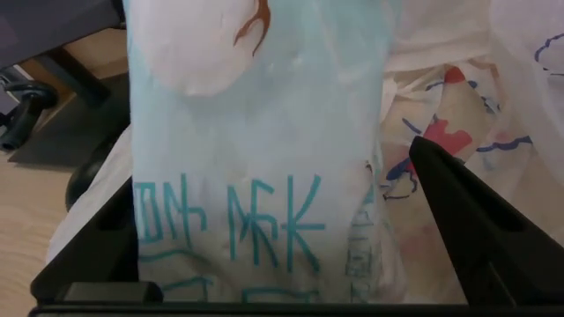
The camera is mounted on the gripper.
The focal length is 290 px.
Can you tell how far the spot at <106, 60> is from the camera?
Answer:
about 0.502 metres
Can you tell how far the spot at <524, 131> is from the camera?
Answer:
about 0.152 metres
Can you tell how far the spot at <532, 129> is from the camera?
Answer:
about 0.150 metres
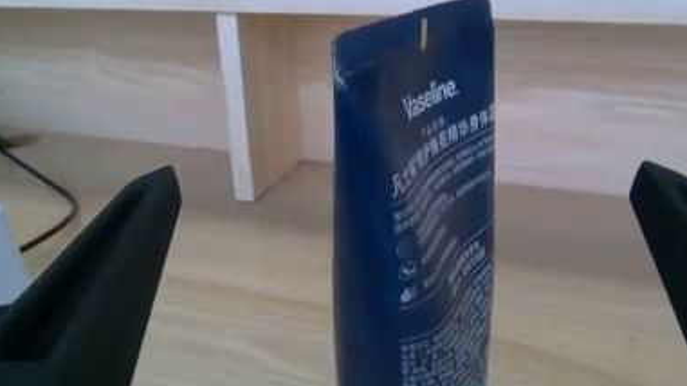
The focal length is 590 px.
Can you tell how far the spot at <586, 376> is from the camera?
Answer:
about 0.306 metres
Can you tell how far the spot at <466, 181> is from the camera?
Answer:
about 0.149 metres
Can you tell how far the tube seen at <413, 244> is from the camera?
Answer:
about 0.133 metres
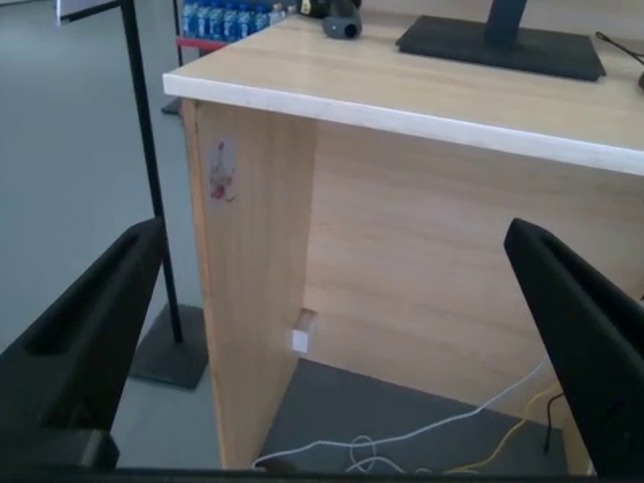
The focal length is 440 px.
Can you tell how far the desk seen at <416, 110> is from the camera?
Answer:
about 0.366 metres
Can you tell how far the spot at <435, 207> is from the camera?
Answer:
about 0.874 metres
Can you tell how far the spot at <625, 91> is from the camera?
Answer:
about 0.450 metres
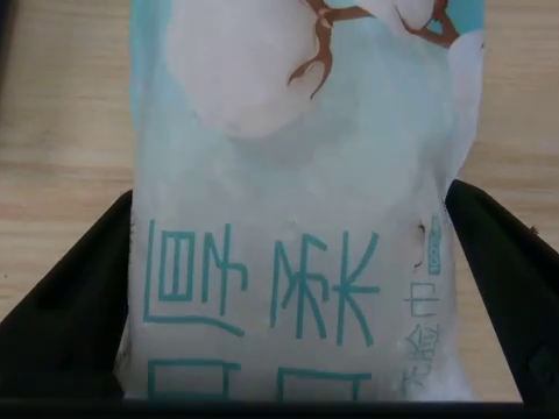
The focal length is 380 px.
Can you tell how far the spot at <63, 114> is from the camera?
Answer:
about 0.162 metres
Can you tell how far the spot at <16, 170> is from the camera?
Answer:
about 0.161 metres
Can you tell how far the spot at <124, 51> is from the camera?
Answer:
about 0.164 metres
